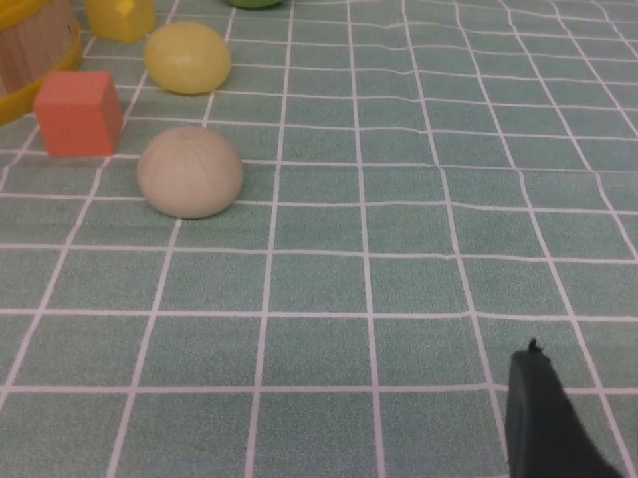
**If I'm looking through this camera, how far away is the orange cube, in metres? Answer in JSON.**
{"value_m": 0.329}

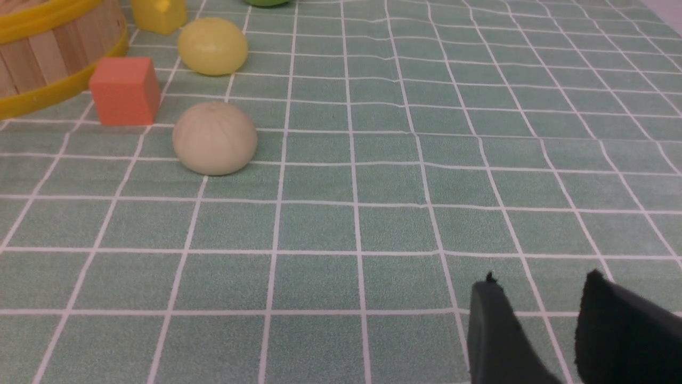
**If I'm looking through this camera, how far away is the orange cube, in metres? Answer in JSON.**
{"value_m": 0.329}

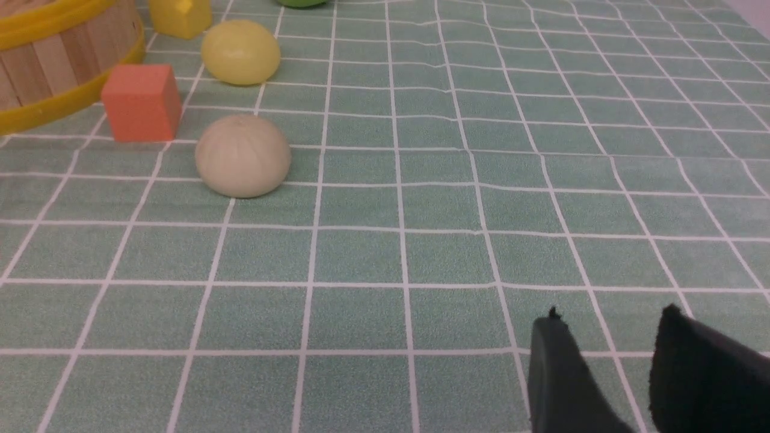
**If I'm looking through this camera, how far away is the orange cube, in metres? Answer in JSON.**
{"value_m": 0.329}

